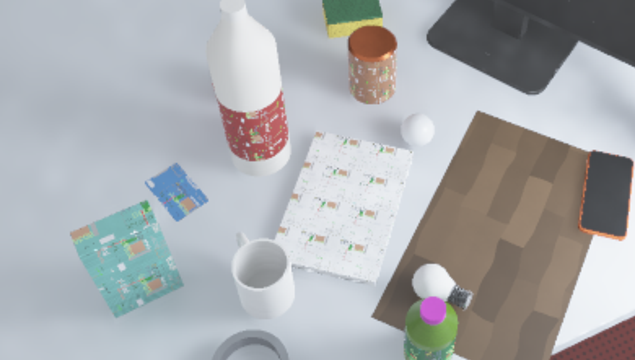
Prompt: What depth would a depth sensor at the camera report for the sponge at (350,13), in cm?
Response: 135.5

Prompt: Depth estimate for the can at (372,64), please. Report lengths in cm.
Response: 121.5

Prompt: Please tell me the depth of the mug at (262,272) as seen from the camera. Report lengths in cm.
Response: 115.3

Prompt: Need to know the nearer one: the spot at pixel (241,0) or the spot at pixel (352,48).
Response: spot at pixel (241,0)

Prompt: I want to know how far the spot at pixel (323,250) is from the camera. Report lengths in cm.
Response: 115.5

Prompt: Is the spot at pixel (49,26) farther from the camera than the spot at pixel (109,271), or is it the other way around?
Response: spot at pixel (49,26)

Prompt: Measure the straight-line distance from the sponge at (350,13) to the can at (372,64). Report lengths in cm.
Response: 17.6

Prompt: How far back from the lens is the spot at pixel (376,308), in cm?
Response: 111.7

